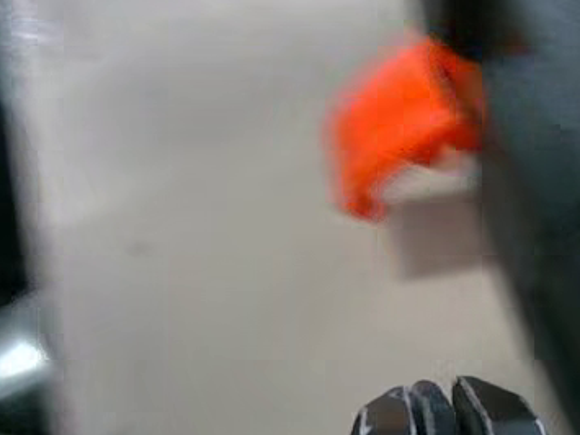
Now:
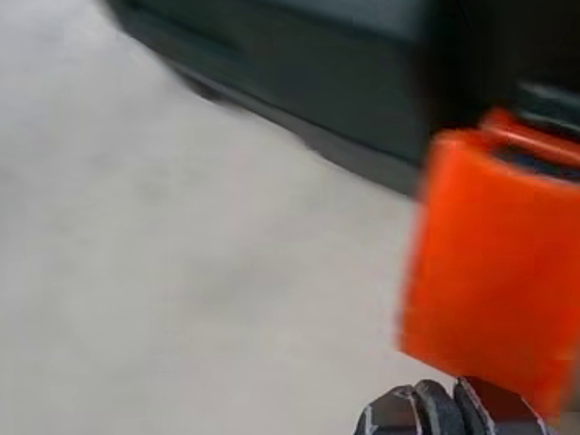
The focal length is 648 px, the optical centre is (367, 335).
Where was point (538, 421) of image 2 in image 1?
on the gripper
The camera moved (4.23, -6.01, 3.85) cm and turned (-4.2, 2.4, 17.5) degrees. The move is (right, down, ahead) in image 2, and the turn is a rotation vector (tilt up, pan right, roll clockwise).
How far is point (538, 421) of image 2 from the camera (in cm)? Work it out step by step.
In image 1: it moves with the camera, so can't triangulate
Depth by eye ~ 8.2 cm
